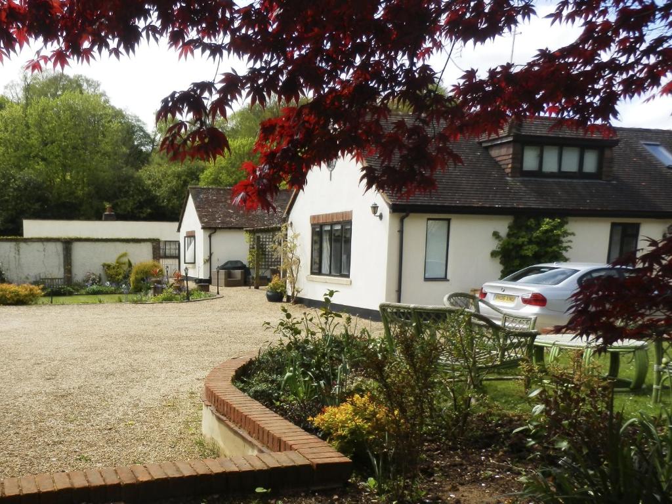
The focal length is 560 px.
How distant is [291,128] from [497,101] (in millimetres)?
1672

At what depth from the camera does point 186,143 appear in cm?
370

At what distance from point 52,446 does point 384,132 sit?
13.1 feet

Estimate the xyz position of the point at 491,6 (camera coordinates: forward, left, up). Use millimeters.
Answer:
(4375, -1208, 1908)

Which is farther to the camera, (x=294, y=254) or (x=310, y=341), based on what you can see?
(x=294, y=254)

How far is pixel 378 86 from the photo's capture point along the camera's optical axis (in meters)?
4.04

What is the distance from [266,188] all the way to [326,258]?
1326 centimetres

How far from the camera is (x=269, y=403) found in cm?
486

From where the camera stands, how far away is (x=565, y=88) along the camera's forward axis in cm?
409

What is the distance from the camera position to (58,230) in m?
35.1

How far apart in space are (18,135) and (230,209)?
96.2ft

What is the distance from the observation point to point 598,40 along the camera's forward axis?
402 centimetres

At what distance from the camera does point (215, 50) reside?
3.97 meters

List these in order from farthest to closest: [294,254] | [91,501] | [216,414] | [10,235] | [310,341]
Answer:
1. [10,235]
2. [294,254]
3. [310,341]
4. [216,414]
5. [91,501]

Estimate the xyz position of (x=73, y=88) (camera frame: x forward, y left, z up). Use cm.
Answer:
(5606, 2621, 1626)

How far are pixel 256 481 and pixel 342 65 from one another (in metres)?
2.77

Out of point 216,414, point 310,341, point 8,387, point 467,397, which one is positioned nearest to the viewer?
point 467,397

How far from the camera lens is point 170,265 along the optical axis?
32906 mm

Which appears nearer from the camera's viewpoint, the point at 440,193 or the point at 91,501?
the point at 91,501

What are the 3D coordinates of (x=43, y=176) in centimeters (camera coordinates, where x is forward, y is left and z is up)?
(4681, 2435, 626)

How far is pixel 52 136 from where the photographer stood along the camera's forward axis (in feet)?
157

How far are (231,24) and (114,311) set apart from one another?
1335 cm

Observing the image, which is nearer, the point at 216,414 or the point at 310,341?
the point at 216,414
